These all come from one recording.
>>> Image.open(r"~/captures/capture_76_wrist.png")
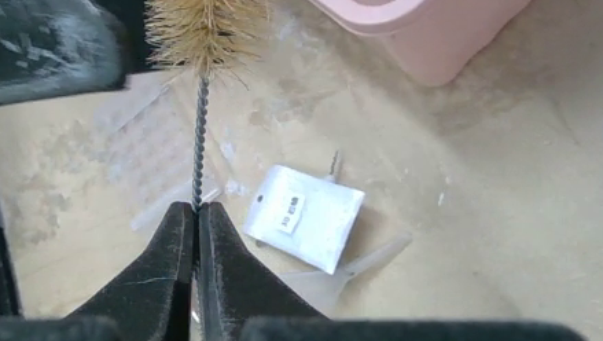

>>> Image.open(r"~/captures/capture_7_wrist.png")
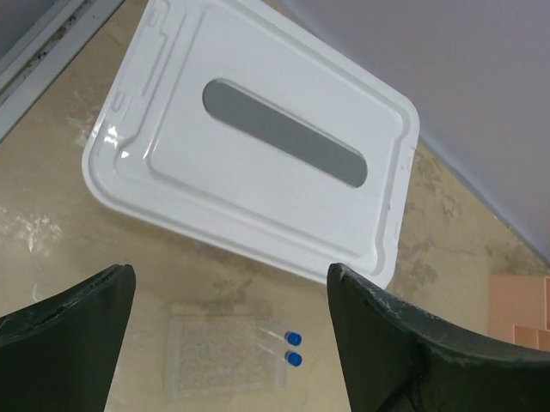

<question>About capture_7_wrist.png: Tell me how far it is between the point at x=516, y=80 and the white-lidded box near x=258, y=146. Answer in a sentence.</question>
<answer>I'd say 395 millimetres.</answer>
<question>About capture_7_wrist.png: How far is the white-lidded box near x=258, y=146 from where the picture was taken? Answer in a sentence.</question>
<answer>I'd estimate 295 millimetres.</answer>
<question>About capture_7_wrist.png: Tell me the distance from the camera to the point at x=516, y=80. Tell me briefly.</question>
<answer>Maybe 493 millimetres.</answer>
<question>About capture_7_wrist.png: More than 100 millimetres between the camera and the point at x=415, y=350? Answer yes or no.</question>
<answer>no</answer>
